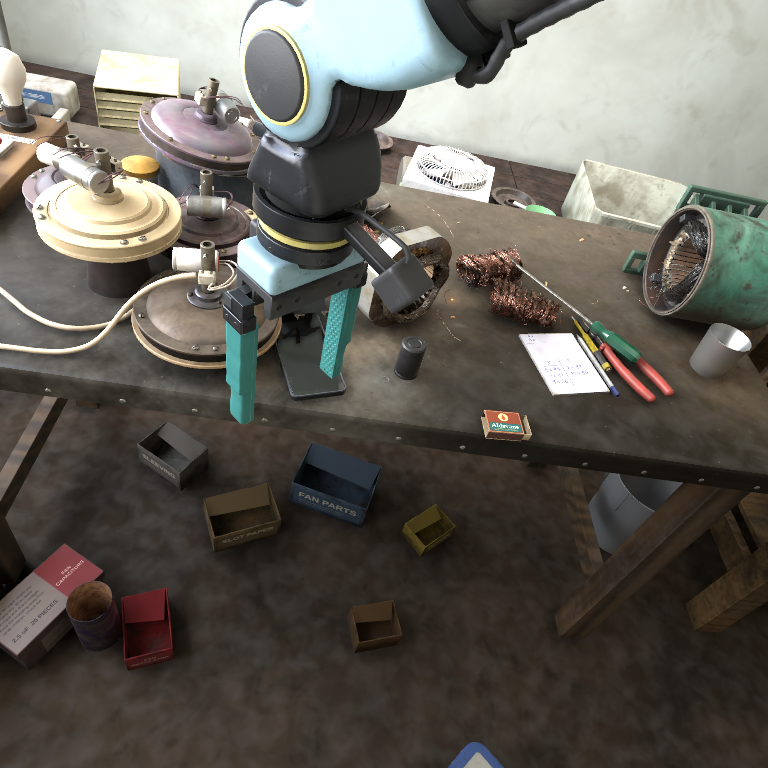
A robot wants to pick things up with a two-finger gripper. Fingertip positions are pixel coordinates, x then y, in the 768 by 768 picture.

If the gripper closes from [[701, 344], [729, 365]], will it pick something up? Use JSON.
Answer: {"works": false, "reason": "too_narrow"}

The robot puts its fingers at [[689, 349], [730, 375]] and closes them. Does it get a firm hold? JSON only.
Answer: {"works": false, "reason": "slips"}

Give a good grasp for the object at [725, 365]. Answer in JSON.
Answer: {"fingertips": [[693, 345], [734, 370]]}

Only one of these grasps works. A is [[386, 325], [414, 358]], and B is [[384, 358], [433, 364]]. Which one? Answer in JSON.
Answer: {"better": "B", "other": "finger_hits_object"}

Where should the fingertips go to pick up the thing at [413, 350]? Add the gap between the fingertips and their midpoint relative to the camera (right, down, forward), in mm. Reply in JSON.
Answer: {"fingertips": [[390, 354], [428, 366]], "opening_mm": 56, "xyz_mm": [36, -33, 820]}

